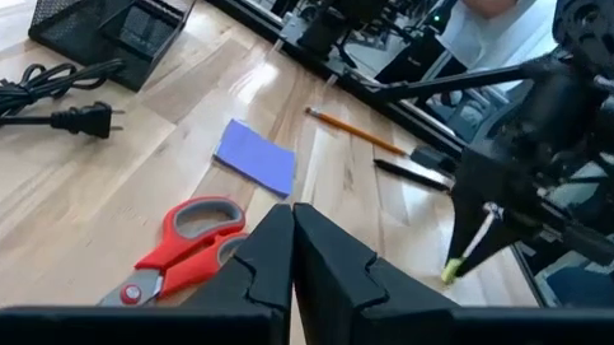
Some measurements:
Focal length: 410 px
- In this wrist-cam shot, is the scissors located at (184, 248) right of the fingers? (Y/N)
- N
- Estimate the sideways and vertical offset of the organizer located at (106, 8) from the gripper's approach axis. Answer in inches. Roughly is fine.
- 6 inches to the left, 2 inches up
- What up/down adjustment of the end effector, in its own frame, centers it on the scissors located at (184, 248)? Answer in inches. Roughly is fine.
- 3 inches down
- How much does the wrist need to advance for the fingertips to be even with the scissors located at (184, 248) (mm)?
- roughly 120 millimeters
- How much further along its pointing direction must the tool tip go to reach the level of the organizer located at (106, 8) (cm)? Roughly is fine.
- roughly 30 centimeters
